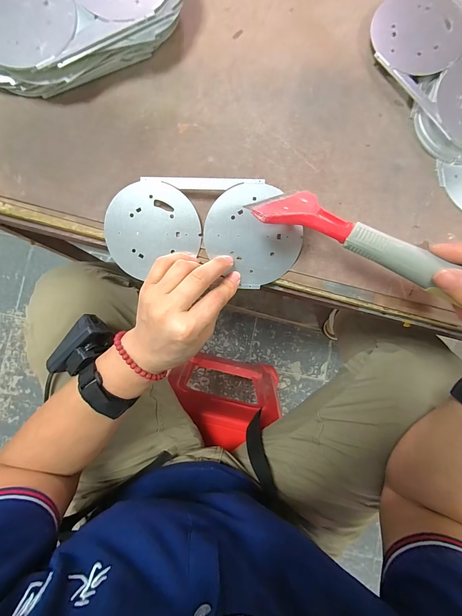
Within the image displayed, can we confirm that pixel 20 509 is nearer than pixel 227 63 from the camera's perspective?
Yes

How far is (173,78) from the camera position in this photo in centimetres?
28.0

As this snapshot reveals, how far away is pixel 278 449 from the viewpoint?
1.365 ft

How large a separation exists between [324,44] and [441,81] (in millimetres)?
126

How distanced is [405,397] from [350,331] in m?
0.223

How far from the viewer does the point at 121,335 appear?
11.26 inches

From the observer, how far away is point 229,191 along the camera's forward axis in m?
0.259

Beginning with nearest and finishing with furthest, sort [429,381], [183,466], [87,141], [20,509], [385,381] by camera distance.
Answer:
[20,509]
[87,141]
[429,381]
[385,381]
[183,466]

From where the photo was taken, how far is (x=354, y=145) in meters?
0.283

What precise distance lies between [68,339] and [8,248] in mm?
1090

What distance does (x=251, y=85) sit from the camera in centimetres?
28.3

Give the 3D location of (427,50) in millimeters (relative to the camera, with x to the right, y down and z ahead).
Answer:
(202, -264, 280)

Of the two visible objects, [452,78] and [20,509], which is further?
[452,78]

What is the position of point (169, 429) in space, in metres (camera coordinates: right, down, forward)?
(-0.095, 0.186, 0.418)

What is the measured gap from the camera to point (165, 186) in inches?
10.27

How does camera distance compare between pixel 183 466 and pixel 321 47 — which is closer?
pixel 321 47

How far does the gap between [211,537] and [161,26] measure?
45.6 cm

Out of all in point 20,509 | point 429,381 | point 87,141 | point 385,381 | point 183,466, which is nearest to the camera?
point 20,509

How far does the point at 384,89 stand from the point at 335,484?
1.543 feet

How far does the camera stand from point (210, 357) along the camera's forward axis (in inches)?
40.14

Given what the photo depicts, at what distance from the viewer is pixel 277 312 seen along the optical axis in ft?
2.583

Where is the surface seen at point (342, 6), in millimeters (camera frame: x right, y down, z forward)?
(121, -326, 295)
